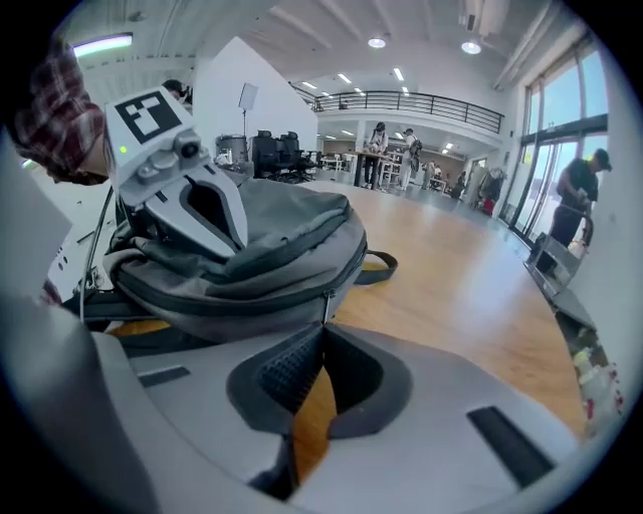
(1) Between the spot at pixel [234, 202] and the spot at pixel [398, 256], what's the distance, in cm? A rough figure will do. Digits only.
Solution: 28
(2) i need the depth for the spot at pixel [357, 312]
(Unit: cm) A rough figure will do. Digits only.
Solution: 17
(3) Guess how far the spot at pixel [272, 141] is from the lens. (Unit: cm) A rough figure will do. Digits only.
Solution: 275
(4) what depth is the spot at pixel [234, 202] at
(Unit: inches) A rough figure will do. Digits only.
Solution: 6
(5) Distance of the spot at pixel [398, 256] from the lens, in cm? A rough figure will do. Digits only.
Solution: 27
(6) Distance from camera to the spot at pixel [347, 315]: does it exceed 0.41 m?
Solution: no
